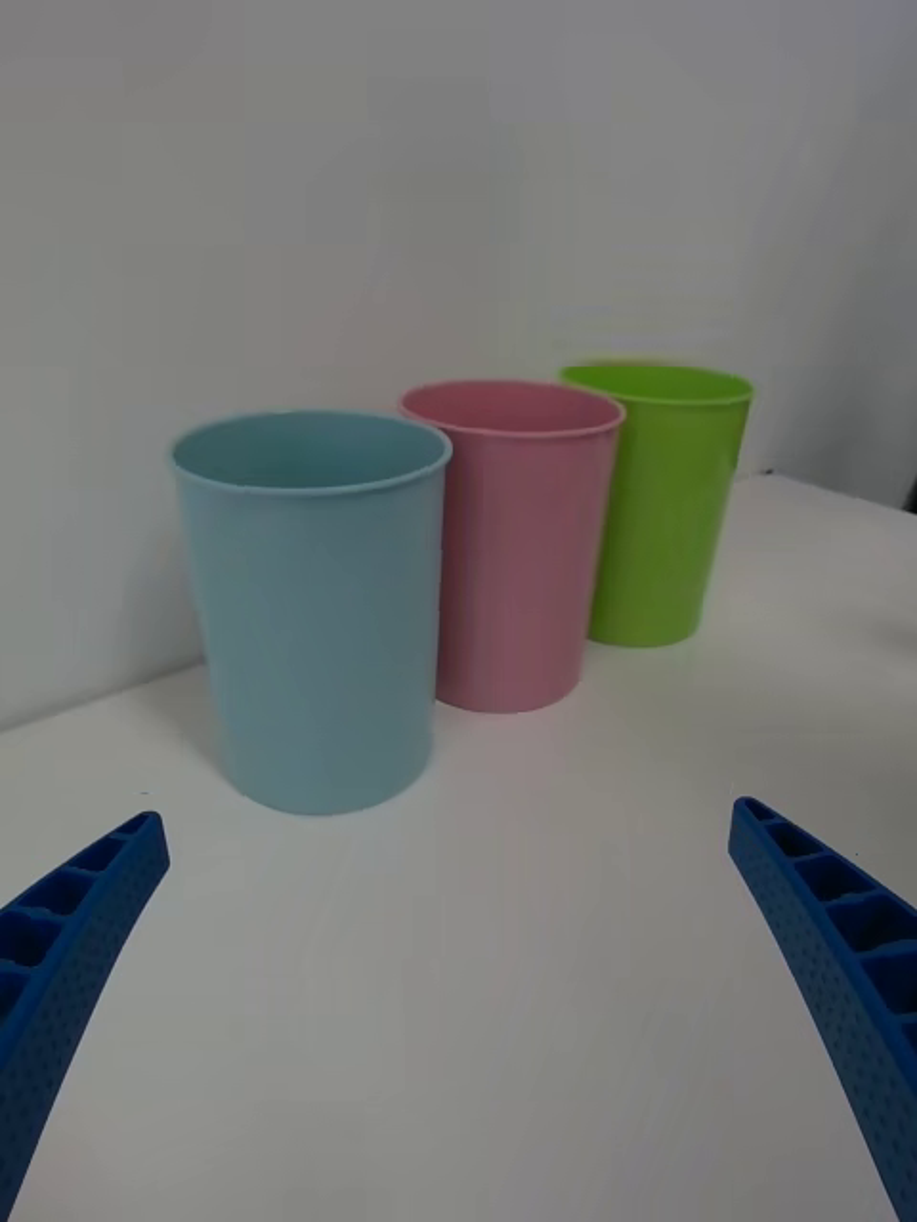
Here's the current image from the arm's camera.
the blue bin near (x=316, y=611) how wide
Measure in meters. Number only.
0.142
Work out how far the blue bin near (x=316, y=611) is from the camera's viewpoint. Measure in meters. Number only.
0.408
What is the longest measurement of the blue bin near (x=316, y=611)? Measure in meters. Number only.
0.265
